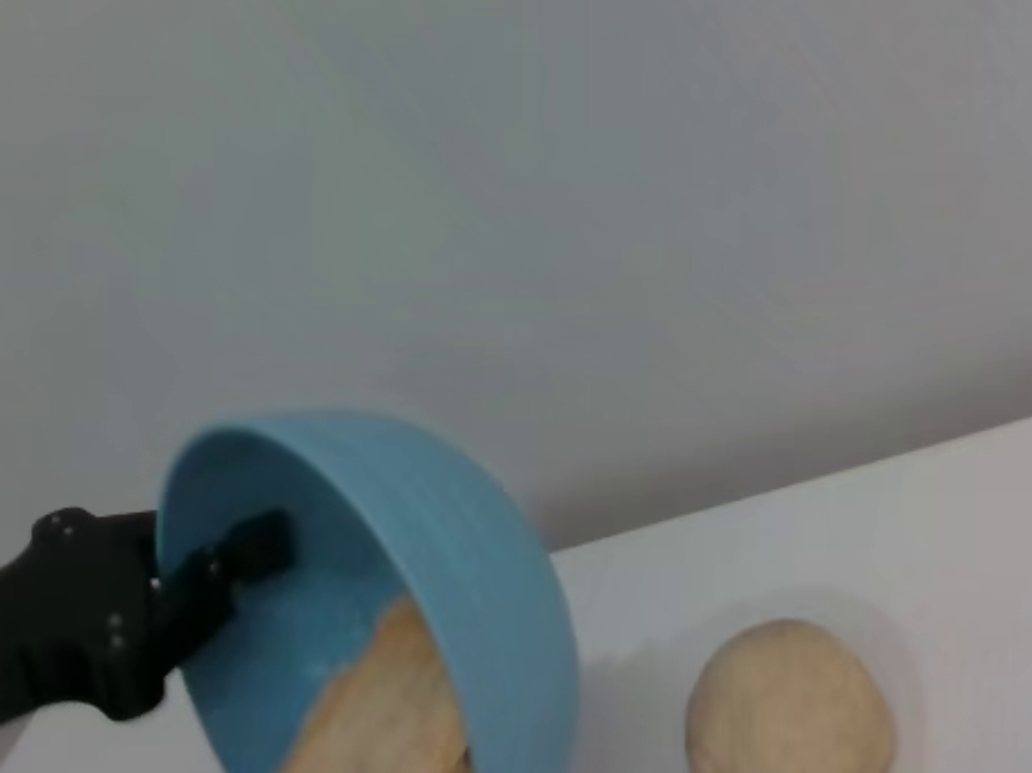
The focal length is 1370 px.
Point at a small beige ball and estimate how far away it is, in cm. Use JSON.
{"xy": [788, 717], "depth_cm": 38.2}
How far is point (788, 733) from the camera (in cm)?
38.0
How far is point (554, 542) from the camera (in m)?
0.640
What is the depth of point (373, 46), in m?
0.518
